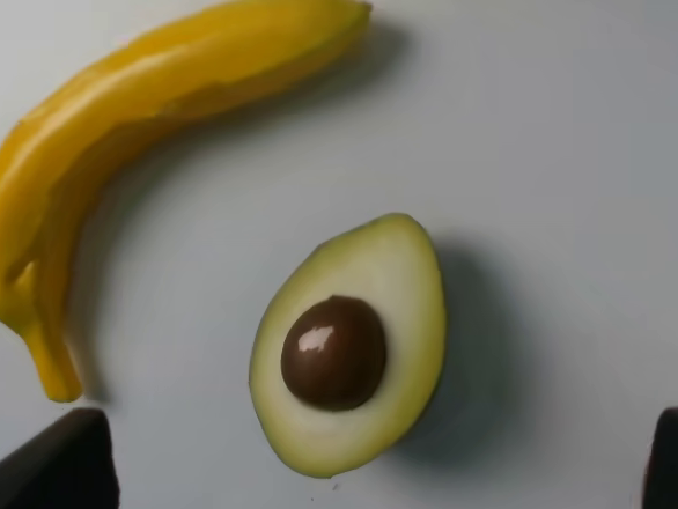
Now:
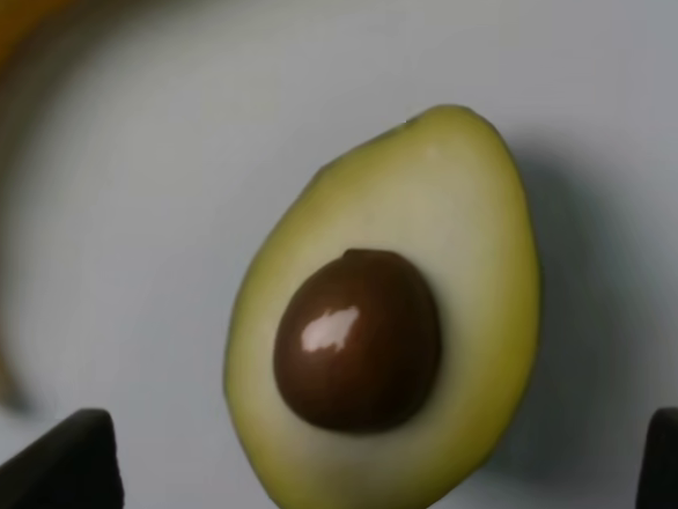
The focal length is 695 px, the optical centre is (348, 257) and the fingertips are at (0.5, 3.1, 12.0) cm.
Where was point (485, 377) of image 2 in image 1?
[412, 376]
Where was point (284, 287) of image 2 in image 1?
[290, 316]
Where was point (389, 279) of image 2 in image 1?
[355, 313]
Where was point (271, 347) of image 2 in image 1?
[280, 352]
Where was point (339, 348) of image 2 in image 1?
[320, 349]
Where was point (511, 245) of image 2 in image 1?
[430, 297]
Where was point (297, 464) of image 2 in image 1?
[293, 429]
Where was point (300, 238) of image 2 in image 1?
[302, 287]
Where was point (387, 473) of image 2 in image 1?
[348, 437]
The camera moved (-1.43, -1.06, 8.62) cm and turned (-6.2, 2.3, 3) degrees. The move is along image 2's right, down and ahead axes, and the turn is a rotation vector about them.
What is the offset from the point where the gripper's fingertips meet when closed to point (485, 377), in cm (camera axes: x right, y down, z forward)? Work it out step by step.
Same point in image 1: (412, 376)
Lens distortion: small
Corrected for the turn = (412, 376) rotated by (6.2, -2.3, -3) degrees = (387, 297)
Parallax in x = 387 - 485 = -98 px
Pixels from centre = 387 - 348 = 39 px
Depth = (focal length * move right - pixels from centre * move ahead) / parallax = (695 * (-1.43) - 39 * 8.62) / (-98) = (-993.85 - 336.18) / (-98) = -1330.03 / (-98) = 13.6 cm
Right of the camera = (x - centre x) * depth / focal length = (485 - 348) * 13.6 / 695 = 2.7 cm
Down from the camera = (y - centre y) * depth / focal length = (377 - 257) * 13.6 / 695 = 2.3 cm
Offset = (right, down, depth) - fingertips = (2.7, 2.3, 13.6) - (0.5, 3.1, 12.0) = (2.2, -0.8, 1.6) cm
Between the fingers? no
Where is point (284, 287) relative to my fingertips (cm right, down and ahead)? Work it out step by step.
Same point in image 1: (290, 316)
Lens distortion: small
Corrected for the turn = (290, 316) rotated by (6.2, -2.3, -3) degrees = (263, 244)
Parallax in y = 244 - 287 = -43 px
Pixels from centre = 244 - 257 = -13 px
Depth = (focal length * move down - pixels from centre * move ahead) / parallax = (695 * (-1.06) - (-13) * 8.62) / (-43) = (-736.7 - (-112.06)) / (-43) = -624.64 / (-43) = 14.5 cm
Right of the camera = (x - centre x) * depth / focal length = (284 - 348) * 14.5 / 695 = -1.3 cm
Down from the camera = (y - centre y) * depth / focal length = (287 - 257) * 14.5 / 695 = 0.6 cm
Offset = (right, down, depth) - fingertips = (-1.3, 0.6, 14.5) - (0.5, 3.1, 12.0) = (-1.8, -2.5, 2.5) cm
Between the fingers? no
